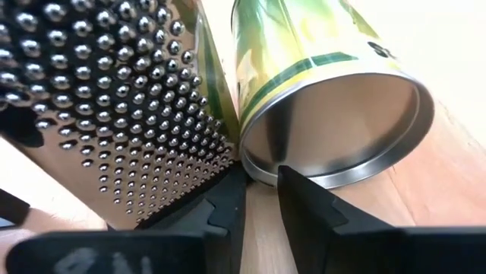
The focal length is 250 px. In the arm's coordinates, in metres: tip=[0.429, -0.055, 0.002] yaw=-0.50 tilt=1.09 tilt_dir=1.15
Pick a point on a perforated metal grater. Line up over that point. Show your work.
Perforated metal grater: pixel (115, 115)
Where the gripper would land: (267, 178)
Error right in the picture ≈ -0.039 m
Error up in the picture ≈ -0.009 m (measured parallel to the ground, though from here the point appears above the landing spot)
Picture right, in the arm's axes = (cos(yaw), sin(yaw)) = (cos(-0.50), sin(-0.50)) = (0.878, -0.479)
Picture up, in the arm's axes = (-sin(yaw), cos(yaw)) = (0.479, 0.878)
Move = error right × picture right + error up × picture up = -0.039 × (0.878, -0.479) + (-0.009) × (0.479, 0.878) = (-0.039, 0.011) m
Goal = tip + move = (0.429, -0.055) + (-0.039, 0.011) = (0.390, -0.044) m
Distance to move = √((-0.039)² + 0.011²) = 0.041 m
Already lined up (within 0.02 m)? 0.041 ≥ 0.02, so no
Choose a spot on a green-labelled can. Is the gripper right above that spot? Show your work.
Green-labelled can: pixel (328, 68)
Where the gripper would land: (267, 178)
Error right in the picture ≈ 0.022 m
Error up in the picture ≈ 0.005 m
Picture right, in the arm's axes = (cos(yaw), sin(yaw)) = (cos(-0.50), sin(-0.50)) = (0.878, -0.479)
Picture up, in the arm's axes = (-sin(yaw), cos(yaw)) = (0.479, 0.878)
Move = error right × picture right + error up × picture up = 0.022 × (0.878, -0.479) + 0.005 × (0.479, 0.878) = (0.022, -0.006) m
Goal = tip + move = (0.429, -0.055) + (0.022, -0.006) = (0.451, -0.061) m
Distance to move = √(0.022² + (-0.006)²) = 0.023 m
Lined up (within 0.02 m)? 0.023 ≥ 0.02, so no
